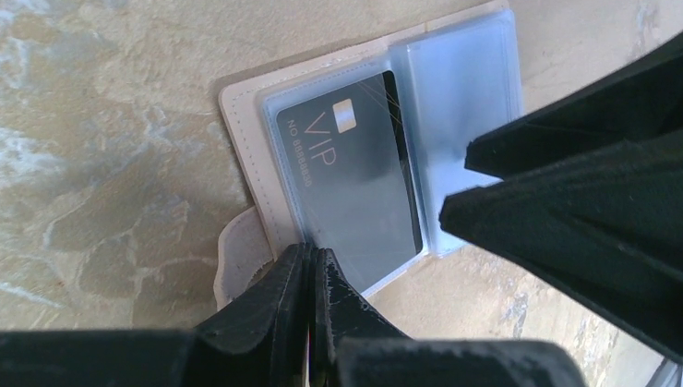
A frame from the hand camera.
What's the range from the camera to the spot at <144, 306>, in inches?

4.8

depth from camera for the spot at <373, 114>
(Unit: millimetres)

157

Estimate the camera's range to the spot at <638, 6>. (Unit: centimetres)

31.3

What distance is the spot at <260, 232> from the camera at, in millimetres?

143

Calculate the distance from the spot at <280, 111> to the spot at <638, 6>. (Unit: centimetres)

33.2

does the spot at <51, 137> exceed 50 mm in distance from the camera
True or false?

True.

